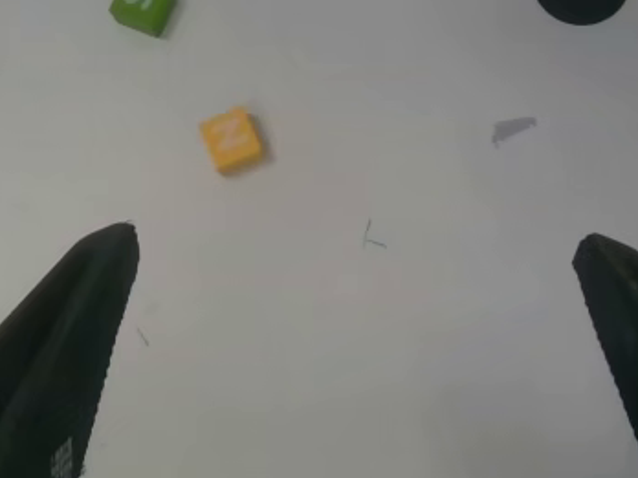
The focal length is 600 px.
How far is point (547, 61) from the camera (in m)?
0.357
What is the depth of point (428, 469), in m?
0.336
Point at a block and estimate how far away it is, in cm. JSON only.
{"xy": [140, 8], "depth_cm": 35.3}
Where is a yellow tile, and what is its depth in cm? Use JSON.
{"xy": [230, 132], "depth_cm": 34.3}
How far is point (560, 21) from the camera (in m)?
0.359
